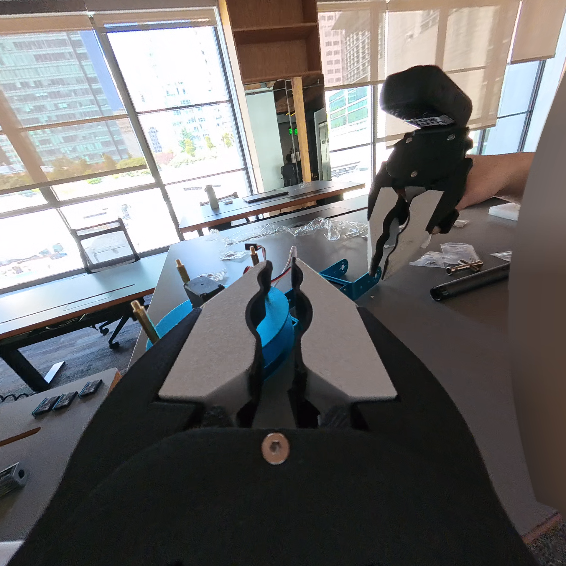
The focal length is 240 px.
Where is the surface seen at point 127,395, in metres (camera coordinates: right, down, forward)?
(-0.042, 0.031, 0.064)

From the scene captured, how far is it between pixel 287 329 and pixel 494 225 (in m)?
0.454

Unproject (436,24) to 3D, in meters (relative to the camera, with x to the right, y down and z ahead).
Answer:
(2.150, -3.610, 3.322)

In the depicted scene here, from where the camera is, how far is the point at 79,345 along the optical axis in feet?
7.388

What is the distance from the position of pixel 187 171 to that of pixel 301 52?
1.977m

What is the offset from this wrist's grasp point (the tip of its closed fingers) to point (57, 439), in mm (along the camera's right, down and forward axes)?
(-568, 408, 447)

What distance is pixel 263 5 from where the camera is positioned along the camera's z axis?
2531 mm

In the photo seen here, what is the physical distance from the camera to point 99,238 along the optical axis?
2.245 meters

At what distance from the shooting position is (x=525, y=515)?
0.370ft

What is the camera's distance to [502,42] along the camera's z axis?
3712 mm

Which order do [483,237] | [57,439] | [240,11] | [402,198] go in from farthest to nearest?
[240,11] > [57,439] > [483,237] > [402,198]

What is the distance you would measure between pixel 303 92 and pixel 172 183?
2004 mm

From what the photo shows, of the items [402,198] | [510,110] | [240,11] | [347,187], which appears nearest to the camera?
[402,198]

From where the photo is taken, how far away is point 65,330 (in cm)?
139.5

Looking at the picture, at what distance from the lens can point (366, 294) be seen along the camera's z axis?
0.981 feet

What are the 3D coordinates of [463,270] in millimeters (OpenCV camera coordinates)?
(231, -16, 305)

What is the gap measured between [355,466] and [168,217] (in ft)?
12.477

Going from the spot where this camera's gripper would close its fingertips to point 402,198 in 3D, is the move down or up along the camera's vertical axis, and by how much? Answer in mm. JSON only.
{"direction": "up", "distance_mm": 79}

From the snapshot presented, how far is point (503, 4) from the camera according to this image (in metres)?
3.469

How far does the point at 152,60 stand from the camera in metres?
2.648

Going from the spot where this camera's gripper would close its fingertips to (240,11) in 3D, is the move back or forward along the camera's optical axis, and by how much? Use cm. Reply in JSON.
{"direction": "forward", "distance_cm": 233.7}

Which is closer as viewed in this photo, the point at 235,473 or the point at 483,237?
the point at 235,473

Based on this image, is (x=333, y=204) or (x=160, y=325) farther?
(x=333, y=204)

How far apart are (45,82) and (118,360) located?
2983mm

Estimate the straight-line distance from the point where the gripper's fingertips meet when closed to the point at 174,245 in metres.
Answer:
0.632

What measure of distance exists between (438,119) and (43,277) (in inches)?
173.70

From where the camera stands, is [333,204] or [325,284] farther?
[333,204]
